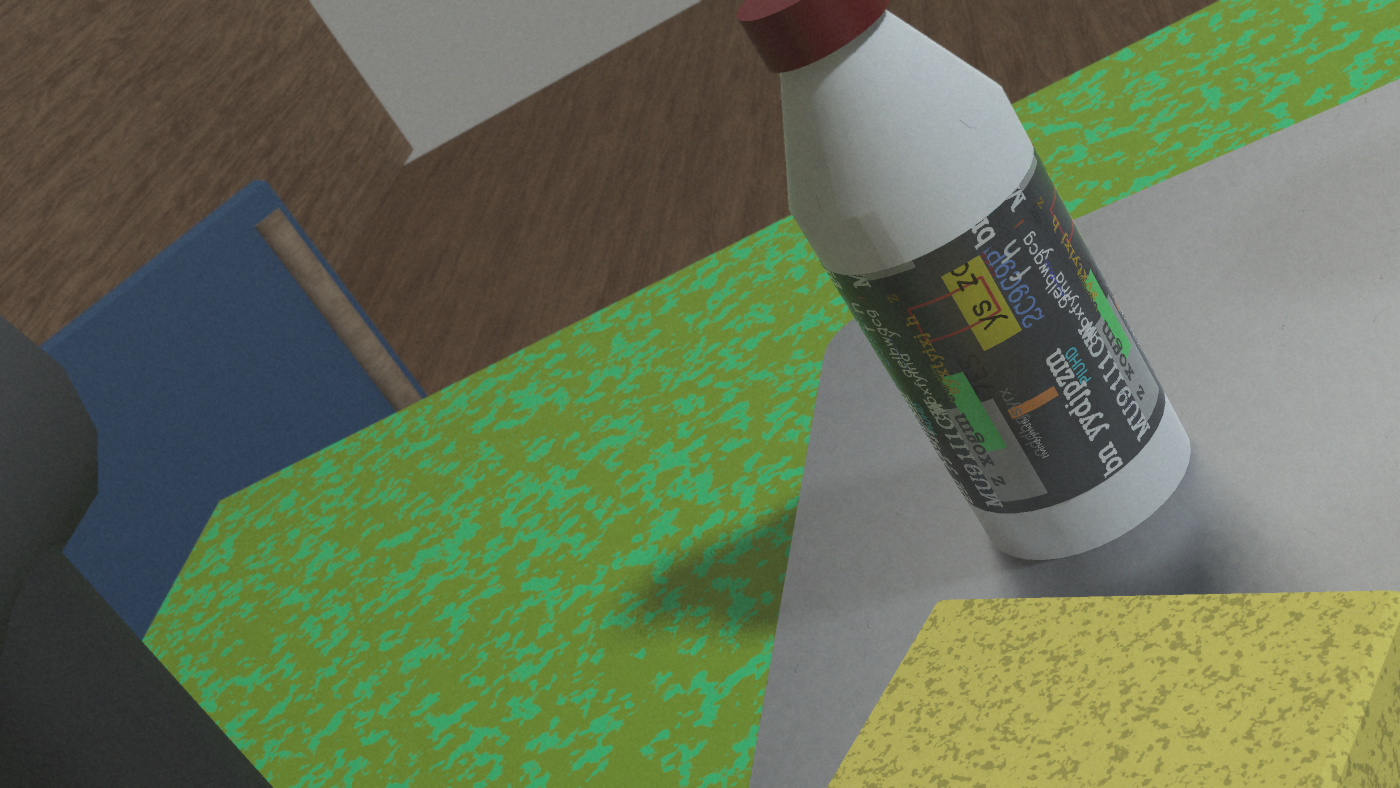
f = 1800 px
Prompt: how much further back is the spot at pixel column 195, row 115 compared to the bottle @ column 968, row 277
Measure in centimeters. Reply in plain English.
Response: Approximately 397.7 centimetres.

Prompt: Could you estimate how far the spot at pixel column 178, row 417 is from the camera, in centimeters? Reply in plain English.
Response: Estimated at 159.7 centimetres.

Prompt: If I'm looking through this camera, how far away is the spot at pixel column 1080, row 730, in centimeters? Reply in plain English.
Response: 32.1 centimetres, roughly.

Prompt: Could you estimate how far the spot at pixel column 98, row 394 is from the camera, in centimeters? Reply in plain English.
Response: I'd estimate 155.9 centimetres.

Prompt: What's the camera's distance to the spot at pixel column 1105, row 263, in centimeters? Reply in plain English.
Response: It's about 52.2 centimetres away.

